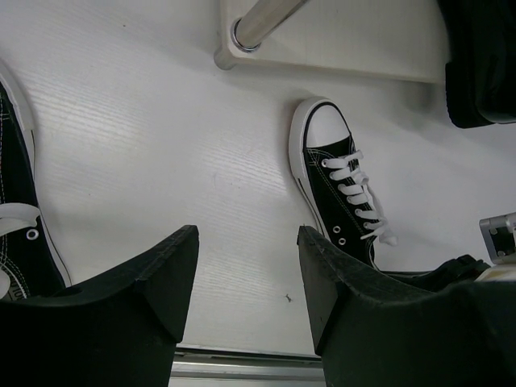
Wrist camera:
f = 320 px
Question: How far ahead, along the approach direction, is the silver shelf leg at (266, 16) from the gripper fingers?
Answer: 16.5 cm

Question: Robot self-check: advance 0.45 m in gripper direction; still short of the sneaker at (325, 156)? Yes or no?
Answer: no

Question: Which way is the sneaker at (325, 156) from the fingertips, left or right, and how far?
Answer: 8.0 cm to the right

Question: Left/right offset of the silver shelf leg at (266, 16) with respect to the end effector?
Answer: 1.1 cm to the right

